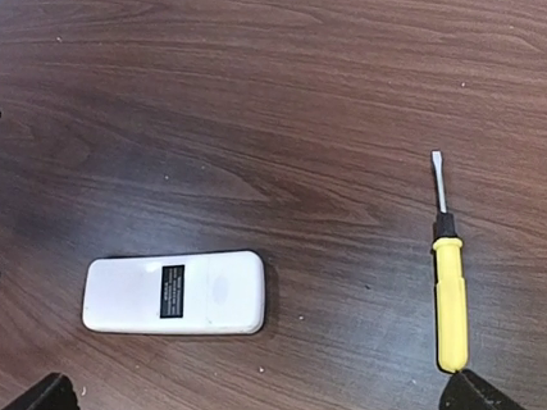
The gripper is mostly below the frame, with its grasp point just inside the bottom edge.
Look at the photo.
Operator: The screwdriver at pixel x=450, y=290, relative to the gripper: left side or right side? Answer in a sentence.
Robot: Measured against the claw, the screwdriver at pixel x=450, y=290 lies right.
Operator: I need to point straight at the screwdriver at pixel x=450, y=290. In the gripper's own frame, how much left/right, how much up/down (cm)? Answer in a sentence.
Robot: To center the screwdriver at pixel x=450, y=290 on the tool axis, the gripper moves 11.6 cm right and 7.2 cm down.
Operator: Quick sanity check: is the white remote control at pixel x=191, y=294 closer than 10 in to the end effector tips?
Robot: yes
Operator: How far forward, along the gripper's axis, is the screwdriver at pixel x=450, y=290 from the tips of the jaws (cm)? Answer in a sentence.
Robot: The axial distance from the jaws to the screwdriver at pixel x=450, y=290 is 12.7 cm.
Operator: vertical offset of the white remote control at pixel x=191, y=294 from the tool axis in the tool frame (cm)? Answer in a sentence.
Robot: In the gripper frame, the vertical correction needed to align with the white remote control at pixel x=191, y=294 is 9.6 cm down.
